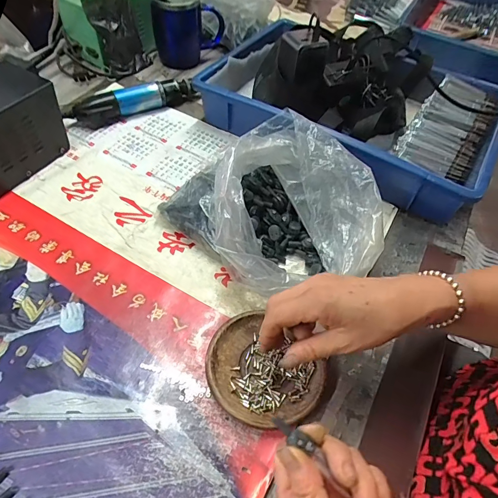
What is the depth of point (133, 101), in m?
0.585
